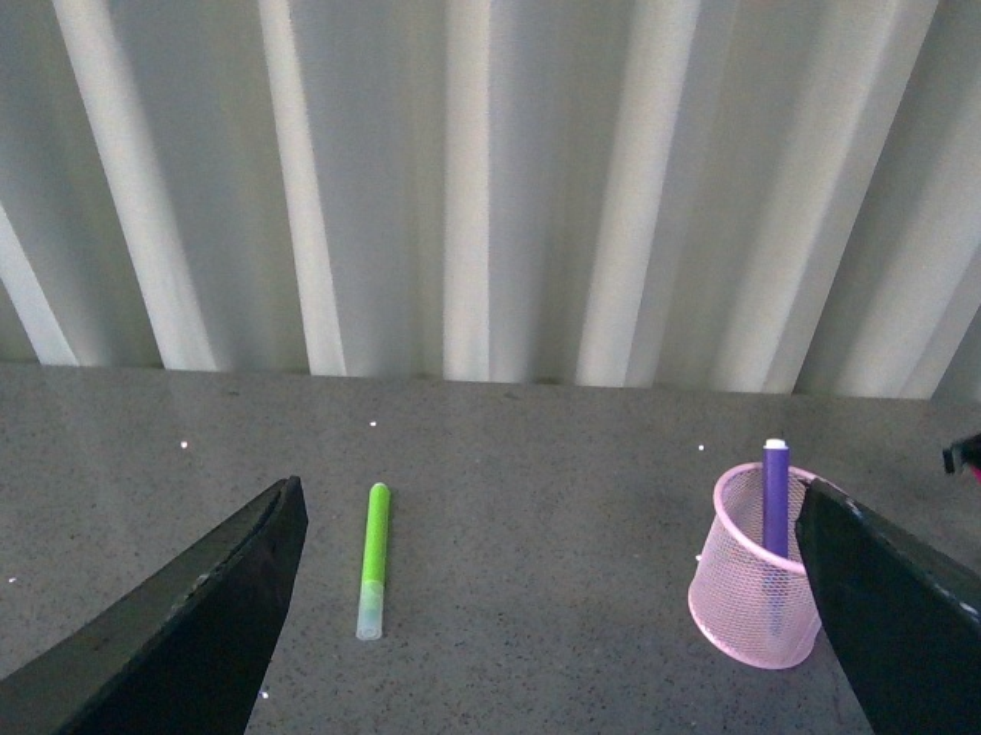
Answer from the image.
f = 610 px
In the approach direction, what's the distance between the fingertips and the purple pen in millimeters? Use a full sentence. Answer: Depth-wise, along the approach, the purple pen lies in front of the fingers by 226 mm.
Left or right: where is the purple pen relative to the jaws? Use a full sentence. Answer: Compared with the jaws, the purple pen is off to the right.
